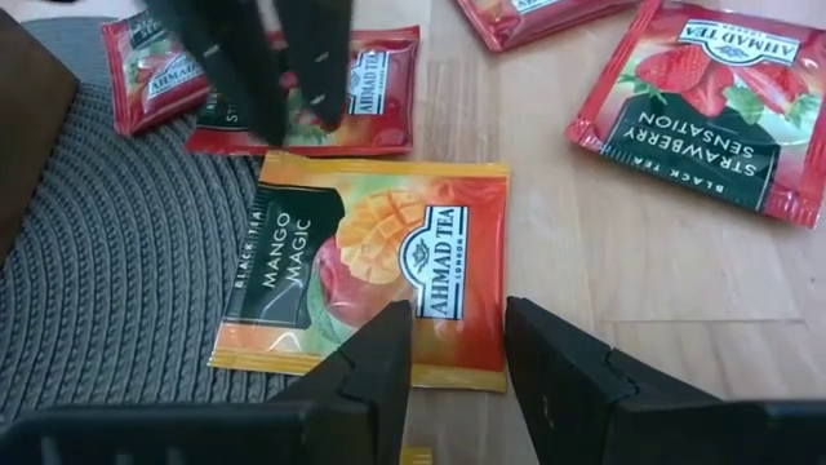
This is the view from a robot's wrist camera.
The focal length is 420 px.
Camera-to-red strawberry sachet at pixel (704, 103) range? Approx. 0.123 m
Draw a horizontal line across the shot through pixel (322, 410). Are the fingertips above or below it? Above
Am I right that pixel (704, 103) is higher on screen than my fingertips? Yes
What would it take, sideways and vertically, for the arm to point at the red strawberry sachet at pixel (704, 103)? Right 0.075 m, up 0.050 m
